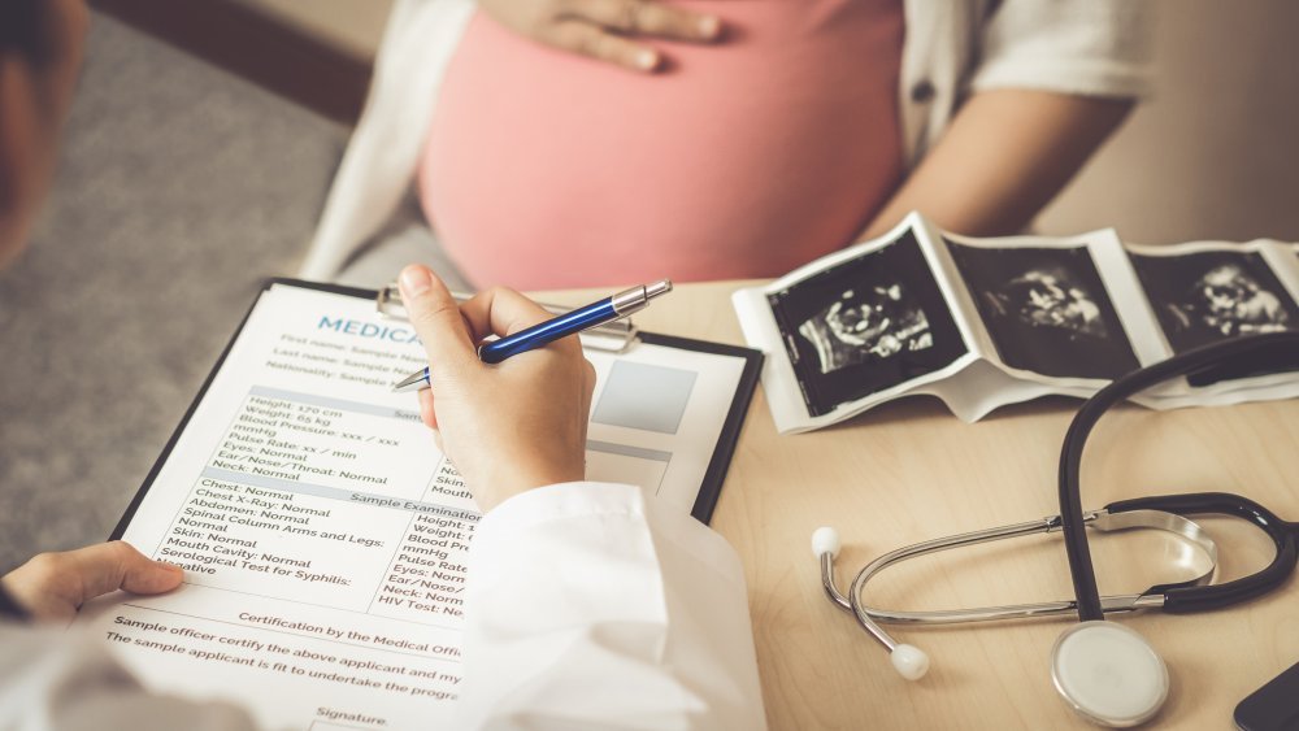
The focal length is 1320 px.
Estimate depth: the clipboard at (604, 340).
About 58.4 cm.
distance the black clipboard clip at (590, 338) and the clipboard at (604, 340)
About 0.7 cm.
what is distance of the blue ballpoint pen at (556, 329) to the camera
About 51.8 cm.
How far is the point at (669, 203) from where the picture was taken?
About 69.3 cm.
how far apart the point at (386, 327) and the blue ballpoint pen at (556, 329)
About 11.1 cm.
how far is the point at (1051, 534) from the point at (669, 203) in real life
About 27.3 cm.
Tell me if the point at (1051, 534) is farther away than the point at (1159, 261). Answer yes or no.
No.
